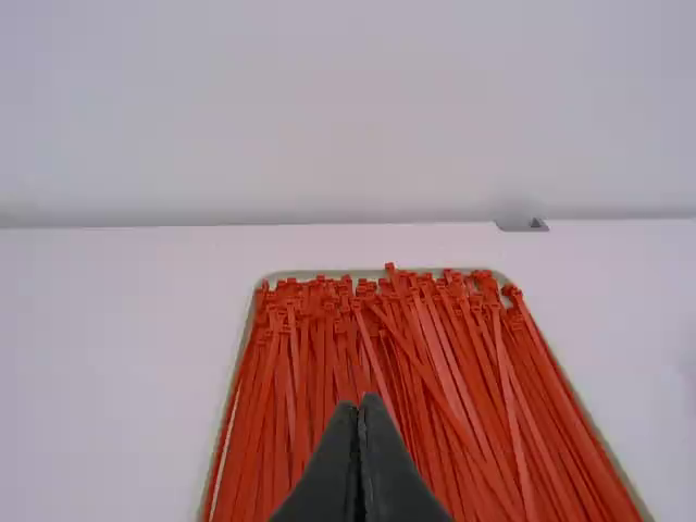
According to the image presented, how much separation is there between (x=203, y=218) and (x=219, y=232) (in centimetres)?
5.6

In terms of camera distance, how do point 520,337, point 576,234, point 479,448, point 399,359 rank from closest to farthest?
point 479,448
point 399,359
point 520,337
point 576,234

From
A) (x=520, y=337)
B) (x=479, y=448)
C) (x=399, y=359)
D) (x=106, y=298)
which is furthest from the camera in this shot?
(x=106, y=298)

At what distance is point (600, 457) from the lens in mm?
280

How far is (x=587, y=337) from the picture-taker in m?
0.386

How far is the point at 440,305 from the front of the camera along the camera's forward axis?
403 mm

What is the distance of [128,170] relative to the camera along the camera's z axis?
538 millimetres

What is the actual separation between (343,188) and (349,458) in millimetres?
519

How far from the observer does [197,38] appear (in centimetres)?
46.5

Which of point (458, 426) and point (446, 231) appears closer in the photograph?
point (458, 426)

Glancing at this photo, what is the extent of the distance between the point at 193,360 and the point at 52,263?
0.251 m

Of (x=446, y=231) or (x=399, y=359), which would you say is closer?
(x=399, y=359)

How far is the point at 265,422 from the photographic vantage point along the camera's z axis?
0.978 feet

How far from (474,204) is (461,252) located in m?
0.116

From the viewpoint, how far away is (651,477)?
274 mm

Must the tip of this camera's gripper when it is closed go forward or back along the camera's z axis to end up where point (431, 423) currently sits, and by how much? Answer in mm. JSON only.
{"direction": "forward", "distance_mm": 201}

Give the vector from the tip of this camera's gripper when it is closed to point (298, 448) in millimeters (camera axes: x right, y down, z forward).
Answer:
(-39, 86, 183)

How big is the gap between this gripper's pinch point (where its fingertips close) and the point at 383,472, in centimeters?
3.3

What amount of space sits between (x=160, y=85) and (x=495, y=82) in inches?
15.52

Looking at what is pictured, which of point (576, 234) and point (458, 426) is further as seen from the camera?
point (576, 234)

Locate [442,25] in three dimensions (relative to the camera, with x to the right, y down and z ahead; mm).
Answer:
(95, -268, 472)

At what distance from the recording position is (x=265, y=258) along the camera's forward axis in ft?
1.609

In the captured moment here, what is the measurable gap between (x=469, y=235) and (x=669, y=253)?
0.240 metres

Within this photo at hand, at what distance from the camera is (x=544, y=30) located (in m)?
0.480

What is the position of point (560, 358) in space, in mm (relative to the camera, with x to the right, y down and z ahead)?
(175, 80, 364)

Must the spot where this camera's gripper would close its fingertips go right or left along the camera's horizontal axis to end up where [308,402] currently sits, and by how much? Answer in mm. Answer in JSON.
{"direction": "left", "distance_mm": 36}

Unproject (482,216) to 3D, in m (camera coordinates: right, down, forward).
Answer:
(0.177, -0.068, 0.603)
